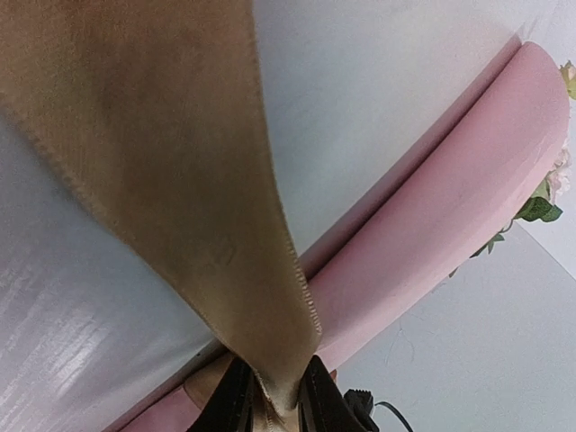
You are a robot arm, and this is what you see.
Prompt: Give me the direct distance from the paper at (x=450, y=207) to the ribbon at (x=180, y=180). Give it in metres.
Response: 0.113

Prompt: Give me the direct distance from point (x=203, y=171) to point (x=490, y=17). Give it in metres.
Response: 0.129

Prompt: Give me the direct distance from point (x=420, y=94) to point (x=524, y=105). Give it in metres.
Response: 0.092

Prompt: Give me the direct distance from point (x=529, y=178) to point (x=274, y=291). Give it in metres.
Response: 0.138

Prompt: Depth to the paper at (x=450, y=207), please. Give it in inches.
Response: 4.6

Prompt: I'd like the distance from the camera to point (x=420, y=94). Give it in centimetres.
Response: 8.7

